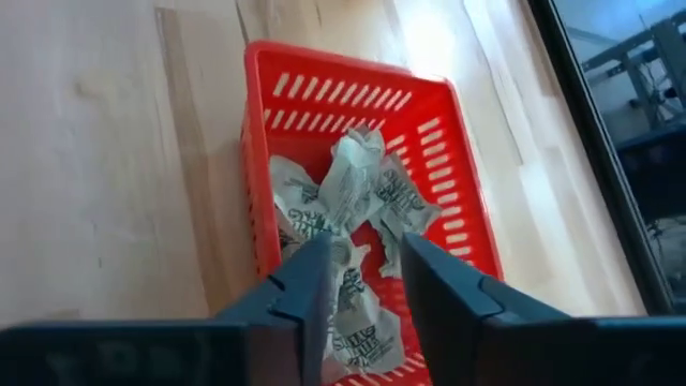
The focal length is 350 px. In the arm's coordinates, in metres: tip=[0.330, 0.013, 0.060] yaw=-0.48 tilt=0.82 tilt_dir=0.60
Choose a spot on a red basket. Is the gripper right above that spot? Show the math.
Red basket: pixel (319, 92)
Going straight down, the gripper lands at: (293, 274)
Offset right in the image ≈ -0.006 m, after correcting for the viewing angle (in raw pixels, the point is right of the landing spot)
Offset up in the image ≈ 0.078 m
Image right, in the arm's axes = (cos(yaw), sin(yaw)) = (cos(-0.48), sin(-0.48)) = (0.887, -0.462)
Image up, in the arm's axes = (-sin(yaw), cos(yaw)) = (0.462, 0.887)
Move = offset right × image right + offset up × image up = -0.006 × (0.887, -0.462) + 0.078 × (0.462, 0.887) = (0.031, 0.072) m
Target = tip + move = (0.330, 0.013) + (0.031, 0.072) = (0.361, 0.085) m
Length of the move = √(0.031² + 0.072²) = 0.078 m
Lined up (within 0.02 m)? 0.078 ≥ 0.02, so no
